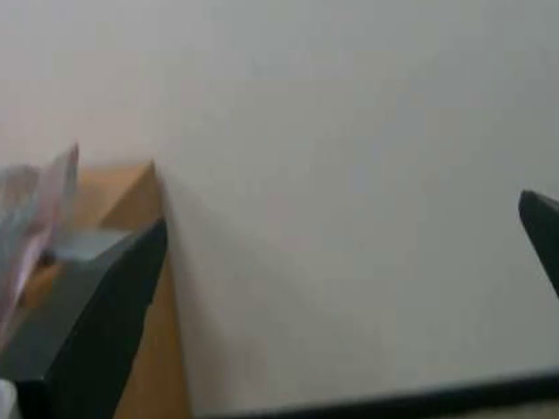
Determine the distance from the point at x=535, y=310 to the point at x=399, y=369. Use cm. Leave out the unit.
27.3
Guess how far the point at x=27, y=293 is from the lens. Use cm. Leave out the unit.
41.3
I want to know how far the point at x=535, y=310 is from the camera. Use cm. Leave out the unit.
80.5
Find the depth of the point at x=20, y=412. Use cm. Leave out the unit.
7.8
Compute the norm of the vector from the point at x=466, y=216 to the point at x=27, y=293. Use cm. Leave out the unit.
66.1
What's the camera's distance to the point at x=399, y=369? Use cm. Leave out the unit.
84.6
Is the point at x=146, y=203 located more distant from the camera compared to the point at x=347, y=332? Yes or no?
No.
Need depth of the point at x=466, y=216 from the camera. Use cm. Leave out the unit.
75.9
